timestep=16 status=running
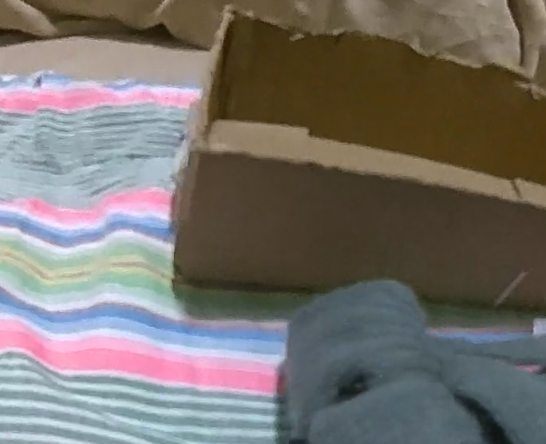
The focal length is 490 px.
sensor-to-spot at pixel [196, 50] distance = 42.3 cm
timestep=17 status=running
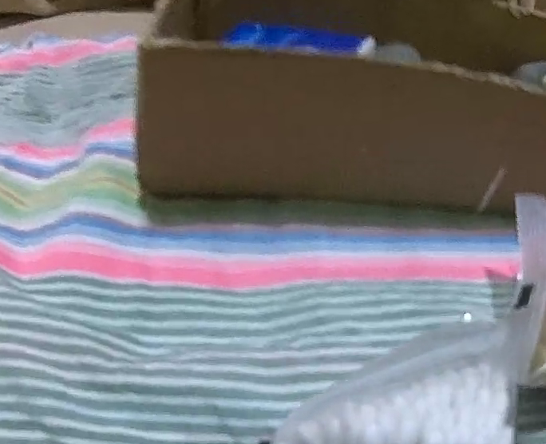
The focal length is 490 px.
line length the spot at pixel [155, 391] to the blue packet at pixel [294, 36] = 16.6 cm
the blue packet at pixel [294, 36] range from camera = 22.1 cm
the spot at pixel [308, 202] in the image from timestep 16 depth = 15.8 cm
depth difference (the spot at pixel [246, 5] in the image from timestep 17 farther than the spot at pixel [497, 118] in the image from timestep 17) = 8.6 cm
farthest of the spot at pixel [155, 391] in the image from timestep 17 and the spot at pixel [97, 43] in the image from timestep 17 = the spot at pixel [97, 43] in the image from timestep 17
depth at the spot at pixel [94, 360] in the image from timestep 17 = 13.8 cm
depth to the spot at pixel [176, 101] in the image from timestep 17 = 16.0 cm
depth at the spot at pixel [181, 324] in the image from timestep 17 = 15.2 cm
